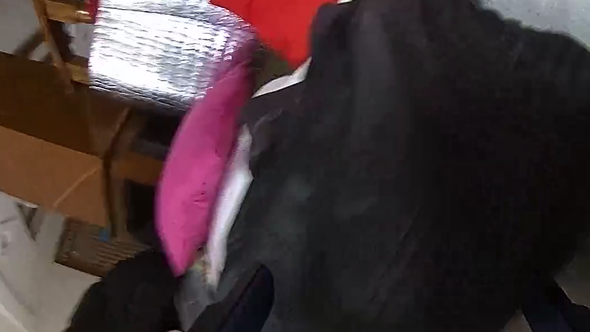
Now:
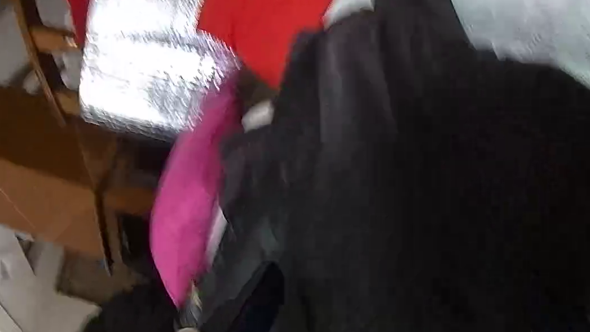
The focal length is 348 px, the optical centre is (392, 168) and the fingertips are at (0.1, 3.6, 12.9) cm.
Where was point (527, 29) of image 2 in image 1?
[544, 14]
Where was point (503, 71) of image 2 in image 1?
[527, 39]
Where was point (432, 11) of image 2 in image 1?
out of view
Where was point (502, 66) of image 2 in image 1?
[526, 35]
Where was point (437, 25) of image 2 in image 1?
out of view
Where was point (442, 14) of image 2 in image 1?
out of view
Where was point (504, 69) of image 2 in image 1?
[528, 38]
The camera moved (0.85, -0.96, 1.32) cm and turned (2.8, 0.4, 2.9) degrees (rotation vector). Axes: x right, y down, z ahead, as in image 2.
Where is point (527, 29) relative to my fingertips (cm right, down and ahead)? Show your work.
Match in image 1: (544, 14)
Lens distortion: too large to triangulate
Estimated depth ~ 14.3 cm
Right of the camera ~ 6.2 cm
Down from the camera ~ -6.4 cm
Offset = (right, down, depth) - fingertips = (6.2, -6.4, 14.3) - (0.1, 3.6, 12.9) = (6.1, -10.0, 1.4) cm
Would the fingertips close on that exact spot? no
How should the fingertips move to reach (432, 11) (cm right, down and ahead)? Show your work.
Match in image 1: out of view, so can't triangulate
Estimated depth ~ 18.9 cm
Right of the camera ~ 2.4 cm
Down from the camera ~ -9.2 cm
Offset = (right, down, depth) - fingertips = (2.4, -9.2, 18.9) - (0.1, 3.6, 12.9) = (2.3, -12.8, 6.0) cm
Would the fingertips close on that exact spot? no
